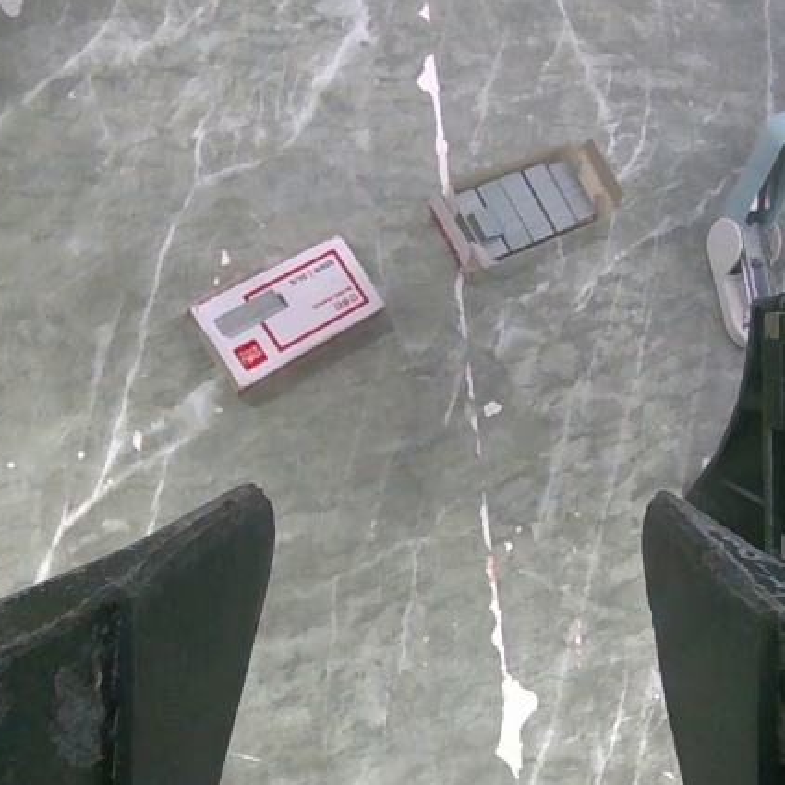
1. i need the depth for the red-and-white box
31.4 centimetres
2. Does the red-and-white box stretch wider than 2 centimetres?
yes
3. What is the maximum extent of the red-and-white box?
6.9 centimetres
